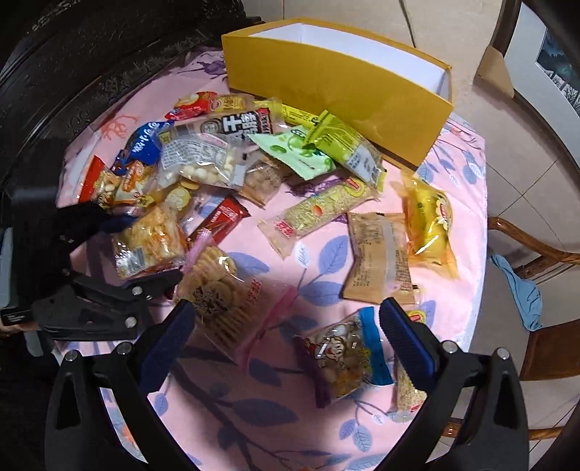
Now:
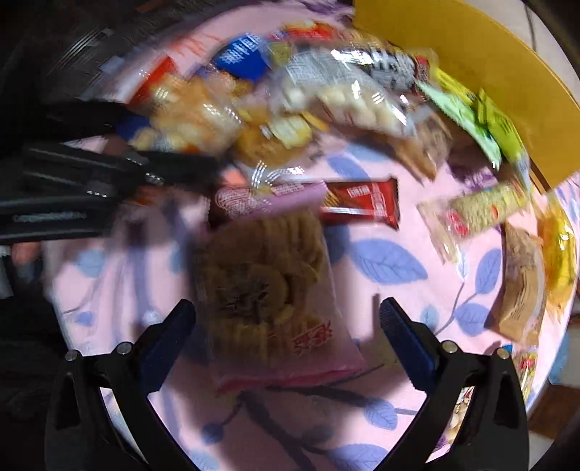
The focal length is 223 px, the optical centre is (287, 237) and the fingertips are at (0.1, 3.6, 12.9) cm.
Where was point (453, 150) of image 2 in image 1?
[287, 175]
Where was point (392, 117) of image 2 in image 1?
[222, 176]
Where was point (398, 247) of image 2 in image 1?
[243, 255]
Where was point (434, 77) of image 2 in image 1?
[279, 118]
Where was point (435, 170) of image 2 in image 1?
[263, 199]
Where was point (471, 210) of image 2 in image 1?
[294, 216]
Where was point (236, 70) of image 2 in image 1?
[142, 157]
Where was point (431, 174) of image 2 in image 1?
[262, 202]
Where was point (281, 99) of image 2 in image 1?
[162, 181]
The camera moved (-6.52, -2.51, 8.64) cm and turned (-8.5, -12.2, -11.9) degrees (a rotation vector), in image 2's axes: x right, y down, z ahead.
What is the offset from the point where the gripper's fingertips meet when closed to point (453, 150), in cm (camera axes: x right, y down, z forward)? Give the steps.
Match in image 1: (287, 175)
Lens distortion: too large to triangulate
Depth by eye ≈ 11.9 cm
Right of the camera ≈ 12.0 cm
Down from the camera ≈ -6.3 cm
Offset = (right, down, depth) - fingertips = (12.0, -6.3, 11.9) - (0.1, 3.6, 12.9) = (11.9, -9.9, -1.0) cm
Would the fingertips close on that exact spot? no
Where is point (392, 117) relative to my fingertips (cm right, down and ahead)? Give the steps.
Match in image 1: (222, 176)
Lens distortion: too large to triangulate
Depth by eye ≈ 11.5 cm
Right of the camera ≈ 6.6 cm
Down from the camera ≈ -7.6 cm
Offset = (right, down, depth) - fingertips = (6.6, -7.6, 11.5) - (0.1, 3.6, 12.9) = (6.5, -11.2, -1.4) cm
Would the fingertips close on that exact spot? no
